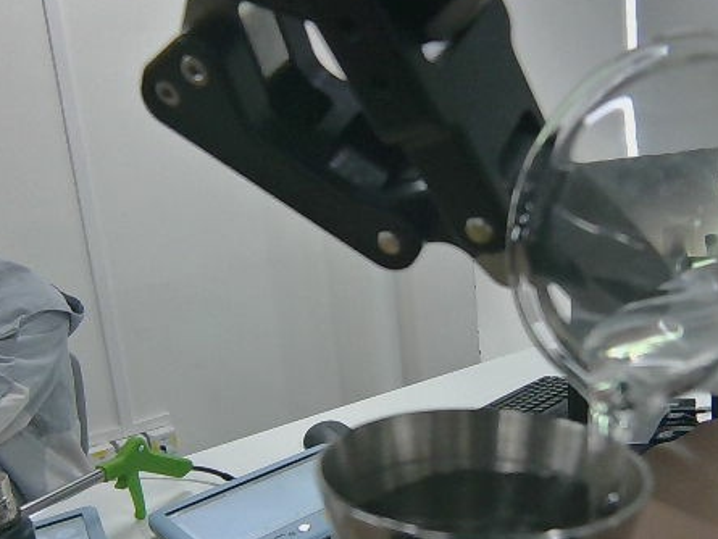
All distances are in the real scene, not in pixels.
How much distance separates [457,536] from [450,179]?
0.079 m

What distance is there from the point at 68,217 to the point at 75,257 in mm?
123

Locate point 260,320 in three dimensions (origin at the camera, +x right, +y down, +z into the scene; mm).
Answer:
(-351, 183, 2704)

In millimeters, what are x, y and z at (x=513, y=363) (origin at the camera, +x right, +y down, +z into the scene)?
(325, 198, 1553)

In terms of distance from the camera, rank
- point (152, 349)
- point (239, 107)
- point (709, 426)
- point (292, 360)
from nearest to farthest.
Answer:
point (239, 107)
point (709, 426)
point (152, 349)
point (292, 360)

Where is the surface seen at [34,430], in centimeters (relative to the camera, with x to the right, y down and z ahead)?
(-49.5, 24.6, 116.4)

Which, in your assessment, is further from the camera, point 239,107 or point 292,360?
point 292,360

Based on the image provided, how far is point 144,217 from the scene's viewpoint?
2460 mm

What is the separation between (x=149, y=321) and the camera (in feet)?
8.183

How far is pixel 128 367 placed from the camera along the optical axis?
2466 mm

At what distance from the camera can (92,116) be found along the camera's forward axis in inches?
92.78

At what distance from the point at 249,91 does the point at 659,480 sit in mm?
738

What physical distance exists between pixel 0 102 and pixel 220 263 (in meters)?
0.804

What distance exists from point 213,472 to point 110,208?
4.782ft

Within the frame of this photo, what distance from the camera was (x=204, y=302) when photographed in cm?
258.6

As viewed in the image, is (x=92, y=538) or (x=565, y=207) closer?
(x=565, y=207)

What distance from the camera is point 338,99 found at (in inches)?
8.07

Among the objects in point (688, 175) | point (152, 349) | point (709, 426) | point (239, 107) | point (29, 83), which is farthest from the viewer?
point (152, 349)

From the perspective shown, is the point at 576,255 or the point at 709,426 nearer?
the point at 576,255

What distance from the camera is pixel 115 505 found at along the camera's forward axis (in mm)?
1102

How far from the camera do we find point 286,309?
2756 millimetres

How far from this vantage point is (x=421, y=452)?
20.4cm

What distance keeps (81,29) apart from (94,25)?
0.138 feet
